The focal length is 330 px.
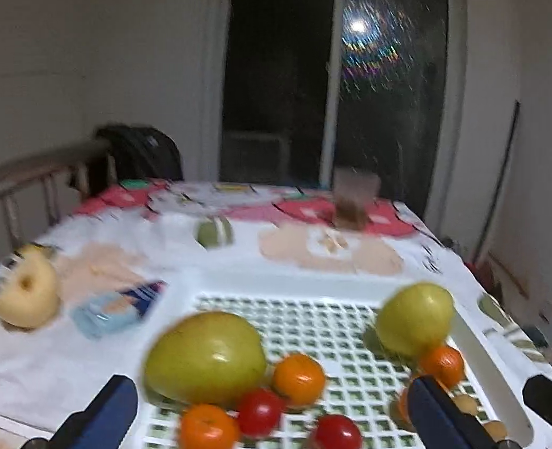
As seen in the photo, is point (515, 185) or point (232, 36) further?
point (232, 36)

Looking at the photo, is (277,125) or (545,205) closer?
(545,205)

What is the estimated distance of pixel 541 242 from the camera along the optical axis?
1372mm

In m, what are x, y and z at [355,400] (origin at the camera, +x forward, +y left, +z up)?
(0.213, -0.061, -0.129)

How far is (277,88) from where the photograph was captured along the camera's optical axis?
2009 mm

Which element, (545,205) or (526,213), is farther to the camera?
(526,213)

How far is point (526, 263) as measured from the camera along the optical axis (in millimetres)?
1489

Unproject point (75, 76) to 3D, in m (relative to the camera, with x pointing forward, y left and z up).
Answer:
(1.792, 1.358, 1.104)

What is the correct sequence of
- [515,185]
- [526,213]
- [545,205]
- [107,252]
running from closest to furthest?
1. [107,252]
2. [545,205]
3. [526,213]
4. [515,185]

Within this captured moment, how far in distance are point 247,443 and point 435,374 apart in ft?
0.497

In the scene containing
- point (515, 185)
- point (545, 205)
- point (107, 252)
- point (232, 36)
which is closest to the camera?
point (107, 252)

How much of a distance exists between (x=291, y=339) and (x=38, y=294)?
25.8 centimetres

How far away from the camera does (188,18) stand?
1732 millimetres

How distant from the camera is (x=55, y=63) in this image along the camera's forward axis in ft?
5.116

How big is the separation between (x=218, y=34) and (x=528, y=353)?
2215 mm

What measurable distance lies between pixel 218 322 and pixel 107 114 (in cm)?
227.5

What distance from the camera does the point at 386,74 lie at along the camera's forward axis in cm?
184.2

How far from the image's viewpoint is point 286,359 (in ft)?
0.691

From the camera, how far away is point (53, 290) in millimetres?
274

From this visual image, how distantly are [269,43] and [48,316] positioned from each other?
2097 millimetres

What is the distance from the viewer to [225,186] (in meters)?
0.873

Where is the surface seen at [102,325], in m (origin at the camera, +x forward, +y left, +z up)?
(0.262, 0.163, -0.089)

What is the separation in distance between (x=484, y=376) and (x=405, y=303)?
0.354ft
